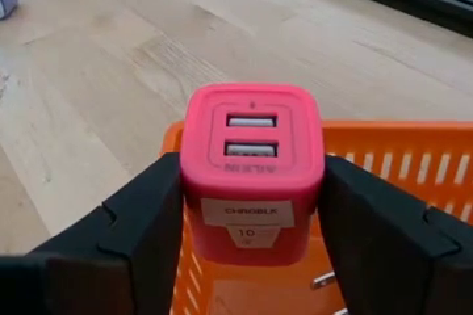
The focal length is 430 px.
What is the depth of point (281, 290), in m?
0.169
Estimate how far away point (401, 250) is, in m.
0.066
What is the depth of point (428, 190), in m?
0.168
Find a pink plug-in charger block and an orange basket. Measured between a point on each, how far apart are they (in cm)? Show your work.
Pink plug-in charger block: pixel (252, 167), depth: about 9.6 cm
Orange basket: pixel (468, 173), depth: about 16.1 cm
Difference across the image: about 9.0 cm
Depth difference = 16.1 - 9.6 = 6.5 cm
Straight-line distance = sqrt(difference across the image^2 + depth difference^2) = sqrt(9.0^2 + 6.5^2) = 11.1 cm
